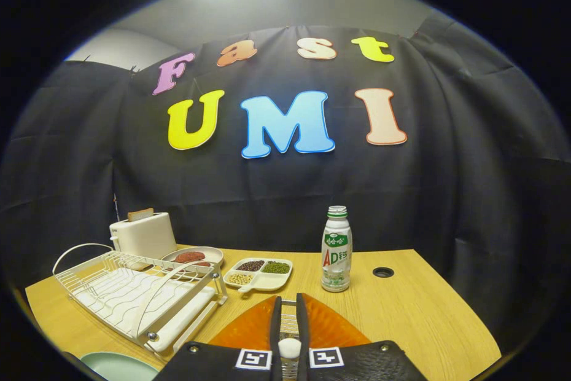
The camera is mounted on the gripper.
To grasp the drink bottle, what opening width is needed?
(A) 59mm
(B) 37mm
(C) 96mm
A
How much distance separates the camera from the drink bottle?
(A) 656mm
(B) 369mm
B
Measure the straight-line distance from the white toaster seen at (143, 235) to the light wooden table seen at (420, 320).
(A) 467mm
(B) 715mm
B
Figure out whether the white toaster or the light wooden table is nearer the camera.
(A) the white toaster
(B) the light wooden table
B
